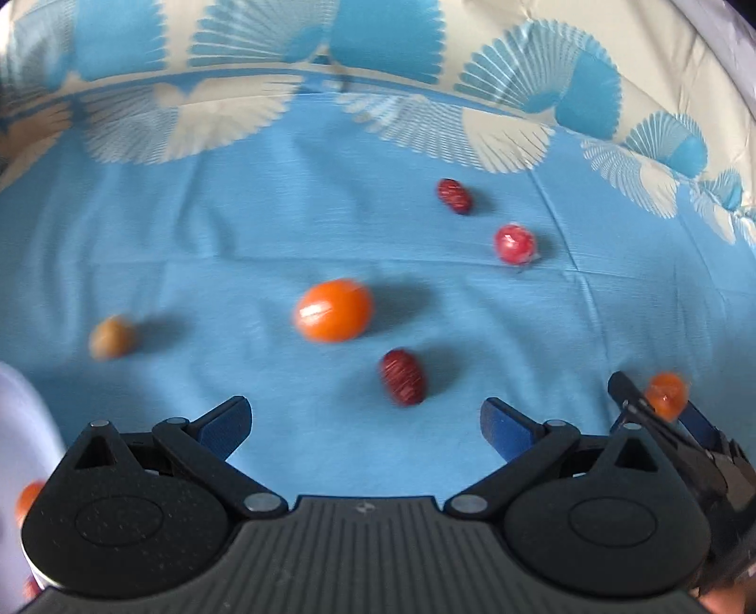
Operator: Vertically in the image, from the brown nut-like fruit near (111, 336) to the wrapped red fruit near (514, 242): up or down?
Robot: up
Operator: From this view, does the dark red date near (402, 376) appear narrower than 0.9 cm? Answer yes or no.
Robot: no
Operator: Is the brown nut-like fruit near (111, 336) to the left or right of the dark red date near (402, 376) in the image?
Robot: left
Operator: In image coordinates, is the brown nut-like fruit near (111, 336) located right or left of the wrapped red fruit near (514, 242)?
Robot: left
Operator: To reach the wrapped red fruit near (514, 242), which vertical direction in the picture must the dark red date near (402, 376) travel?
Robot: up
